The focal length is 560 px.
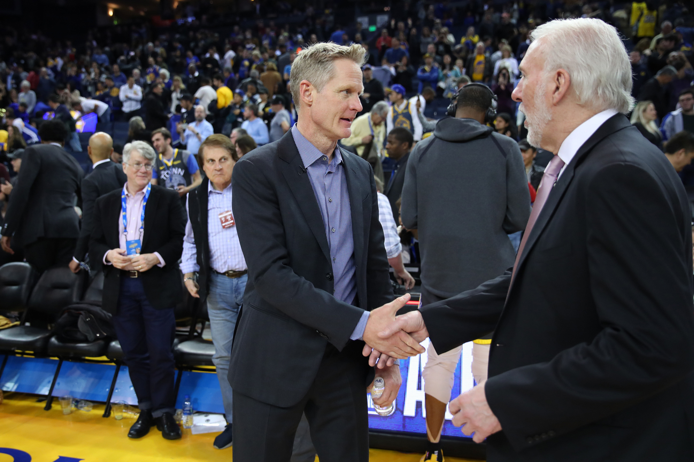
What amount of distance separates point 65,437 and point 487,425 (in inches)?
139

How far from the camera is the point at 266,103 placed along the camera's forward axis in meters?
9.66

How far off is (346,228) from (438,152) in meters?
1.23

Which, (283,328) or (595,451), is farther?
(283,328)

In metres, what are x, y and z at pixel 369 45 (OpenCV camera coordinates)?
(0.69, -5.76, 17.45)

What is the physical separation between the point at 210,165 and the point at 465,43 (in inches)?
450

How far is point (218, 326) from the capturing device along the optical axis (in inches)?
138

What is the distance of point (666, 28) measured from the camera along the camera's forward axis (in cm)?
1116

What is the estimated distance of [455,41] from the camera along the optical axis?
1711 centimetres

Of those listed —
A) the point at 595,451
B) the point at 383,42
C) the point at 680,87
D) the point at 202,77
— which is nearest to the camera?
the point at 595,451

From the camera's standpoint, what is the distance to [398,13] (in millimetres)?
19688

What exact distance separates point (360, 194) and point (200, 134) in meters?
7.24

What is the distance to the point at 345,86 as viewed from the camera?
1.87 meters

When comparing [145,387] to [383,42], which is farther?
[383,42]

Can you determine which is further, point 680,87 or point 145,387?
point 680,87

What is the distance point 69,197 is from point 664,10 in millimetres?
13490

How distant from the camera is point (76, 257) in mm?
4277

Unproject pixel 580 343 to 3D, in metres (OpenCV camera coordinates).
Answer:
(0.49, 0.24, 1.19)

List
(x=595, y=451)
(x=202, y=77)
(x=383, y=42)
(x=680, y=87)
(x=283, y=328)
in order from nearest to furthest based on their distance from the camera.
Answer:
(x=595, y=451)
(x=283, y=328)
(x=680, y=87)
(x=202, y=77)
(x=383, y=42)

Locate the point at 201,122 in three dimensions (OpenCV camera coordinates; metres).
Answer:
(-2.29, -1.71, 8.86)

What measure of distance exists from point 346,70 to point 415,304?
2049 millimetres

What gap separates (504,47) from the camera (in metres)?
11.1

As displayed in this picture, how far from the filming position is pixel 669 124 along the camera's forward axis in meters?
6.92
